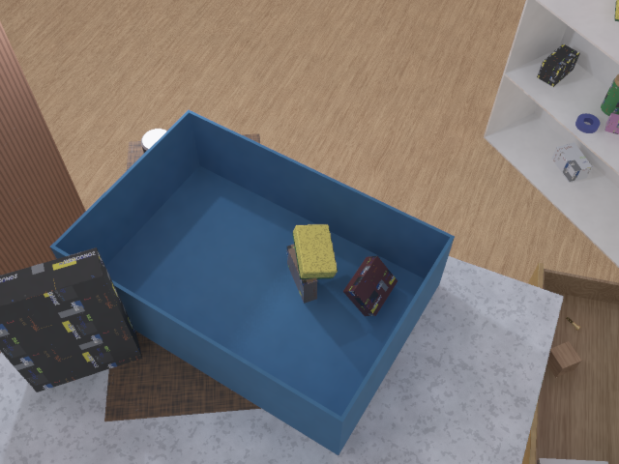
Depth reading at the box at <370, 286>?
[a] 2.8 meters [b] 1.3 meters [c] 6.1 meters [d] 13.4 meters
[b] 1.3 meters

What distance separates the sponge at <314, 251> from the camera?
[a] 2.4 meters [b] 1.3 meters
[b] 1.3 meters

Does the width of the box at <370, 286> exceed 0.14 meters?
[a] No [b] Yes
[a] No

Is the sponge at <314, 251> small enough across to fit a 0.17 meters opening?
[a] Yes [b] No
[a] Yes

